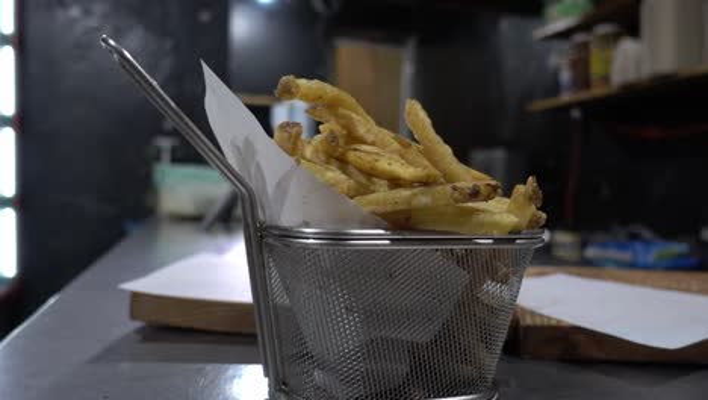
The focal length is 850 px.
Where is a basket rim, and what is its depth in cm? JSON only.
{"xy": [401, 235], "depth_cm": 30.0}
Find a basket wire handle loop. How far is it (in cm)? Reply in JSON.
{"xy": [229, 175], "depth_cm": 30.0}
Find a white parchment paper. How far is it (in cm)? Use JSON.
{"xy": [276, 170], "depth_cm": 31.6}
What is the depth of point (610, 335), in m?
0.37
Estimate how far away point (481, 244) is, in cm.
30.9
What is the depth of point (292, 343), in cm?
32.2
